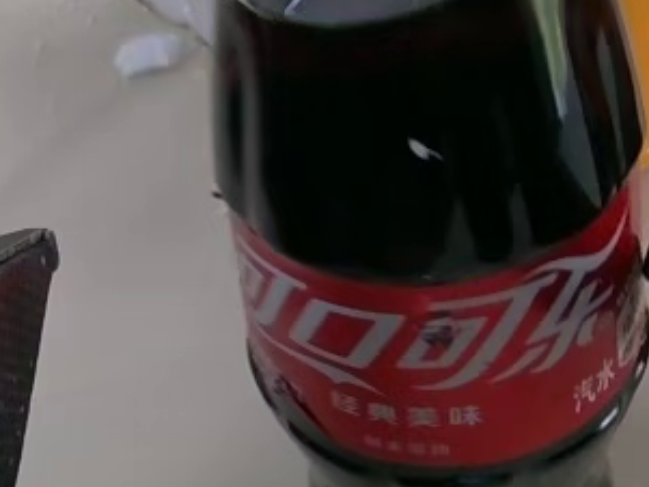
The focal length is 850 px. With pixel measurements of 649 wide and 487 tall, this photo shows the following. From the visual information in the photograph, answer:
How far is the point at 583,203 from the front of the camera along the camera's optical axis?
9.1cm

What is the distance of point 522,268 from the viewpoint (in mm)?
90

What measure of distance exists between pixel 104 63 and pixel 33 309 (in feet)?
0.76

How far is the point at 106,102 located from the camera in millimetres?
286

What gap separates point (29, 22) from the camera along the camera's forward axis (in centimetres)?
33.0

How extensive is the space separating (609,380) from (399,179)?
0.137 ft

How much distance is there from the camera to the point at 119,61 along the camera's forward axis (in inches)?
11.86

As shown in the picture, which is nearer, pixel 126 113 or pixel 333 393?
pixel 333 393

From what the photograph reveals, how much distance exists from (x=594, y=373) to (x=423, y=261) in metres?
0.03

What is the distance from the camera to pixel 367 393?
10.1 centimetres

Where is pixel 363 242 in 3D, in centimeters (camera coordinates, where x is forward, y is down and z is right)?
(8.8, 0.0, 0.4)

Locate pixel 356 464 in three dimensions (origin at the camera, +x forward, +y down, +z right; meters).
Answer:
(0.110, 0.028, 0.004)

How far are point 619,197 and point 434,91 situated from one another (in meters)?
0.03

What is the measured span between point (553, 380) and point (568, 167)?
0.03 metres

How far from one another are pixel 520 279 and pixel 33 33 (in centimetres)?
28.4

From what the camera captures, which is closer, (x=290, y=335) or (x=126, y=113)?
(x=290, y=335)

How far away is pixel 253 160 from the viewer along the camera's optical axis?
92mm

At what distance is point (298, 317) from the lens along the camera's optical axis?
0.10 metres

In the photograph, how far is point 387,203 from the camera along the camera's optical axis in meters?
0.09

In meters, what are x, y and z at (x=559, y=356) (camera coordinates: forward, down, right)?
(0.100, 0.013, 0.026)
